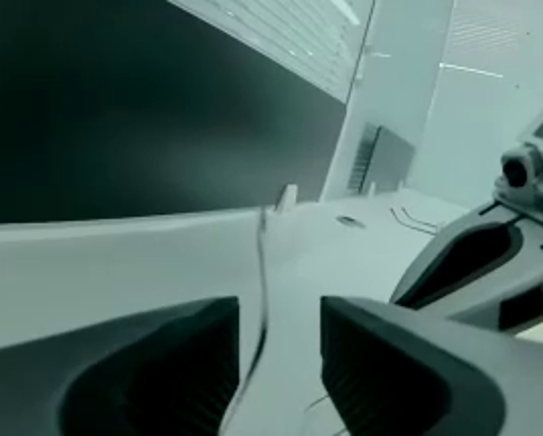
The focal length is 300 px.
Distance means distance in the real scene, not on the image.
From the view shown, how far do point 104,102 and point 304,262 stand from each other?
0.293 metres

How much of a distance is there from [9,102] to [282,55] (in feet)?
1.320

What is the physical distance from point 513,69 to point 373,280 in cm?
171.5

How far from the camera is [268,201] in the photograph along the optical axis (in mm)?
529

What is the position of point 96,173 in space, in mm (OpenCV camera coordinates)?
(-166, -37, 265)

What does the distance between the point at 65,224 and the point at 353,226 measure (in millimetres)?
509

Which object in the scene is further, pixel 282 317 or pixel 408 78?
pixel 408 78

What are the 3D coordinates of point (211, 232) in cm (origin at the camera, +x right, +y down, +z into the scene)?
(-7.7, 1.9, 39.5)

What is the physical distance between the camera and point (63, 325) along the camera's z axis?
0.177 m

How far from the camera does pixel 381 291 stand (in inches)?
14.67

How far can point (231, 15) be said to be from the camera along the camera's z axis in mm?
350

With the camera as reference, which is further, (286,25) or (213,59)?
(286,25)

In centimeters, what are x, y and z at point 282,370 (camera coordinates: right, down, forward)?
(0.8, 10.9, 21.4)

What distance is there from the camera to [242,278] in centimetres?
31.5

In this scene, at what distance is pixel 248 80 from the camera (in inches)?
14.41

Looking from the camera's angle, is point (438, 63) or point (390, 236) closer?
point (390, 236)

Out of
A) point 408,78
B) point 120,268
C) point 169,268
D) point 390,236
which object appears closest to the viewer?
point 120,268

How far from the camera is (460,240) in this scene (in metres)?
0.170

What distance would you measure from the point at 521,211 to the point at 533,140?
4.3 cm

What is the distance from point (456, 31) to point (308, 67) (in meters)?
1.553

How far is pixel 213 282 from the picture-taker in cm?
29.2

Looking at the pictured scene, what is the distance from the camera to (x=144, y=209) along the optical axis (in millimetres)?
331

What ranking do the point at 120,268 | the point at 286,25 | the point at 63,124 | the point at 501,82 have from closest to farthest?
1. the point at 63,124
2. the point at 120,268
3. the point at 286,25
4. the point at 501,82
